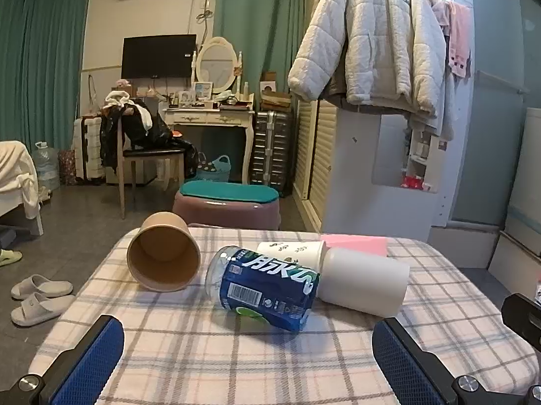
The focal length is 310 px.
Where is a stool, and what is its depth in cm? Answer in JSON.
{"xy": [229, 205], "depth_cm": 86.5}
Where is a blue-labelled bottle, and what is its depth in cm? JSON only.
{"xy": [254, 285], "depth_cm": 29.9}
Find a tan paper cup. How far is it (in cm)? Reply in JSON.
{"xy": [163, 256], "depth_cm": 38.6}
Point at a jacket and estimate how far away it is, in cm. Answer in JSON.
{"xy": [372, 2], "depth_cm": 87.1}
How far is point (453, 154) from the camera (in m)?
1.28
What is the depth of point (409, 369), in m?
0.08
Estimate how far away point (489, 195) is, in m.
1.38
